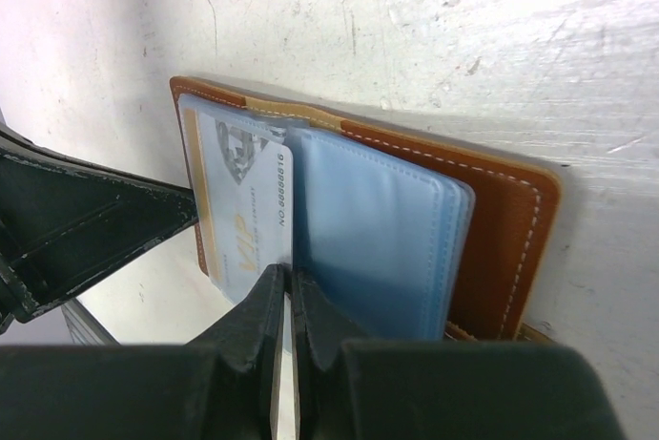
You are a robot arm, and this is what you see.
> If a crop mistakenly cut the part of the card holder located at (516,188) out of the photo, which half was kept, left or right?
Left.
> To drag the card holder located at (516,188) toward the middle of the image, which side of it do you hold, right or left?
Left.
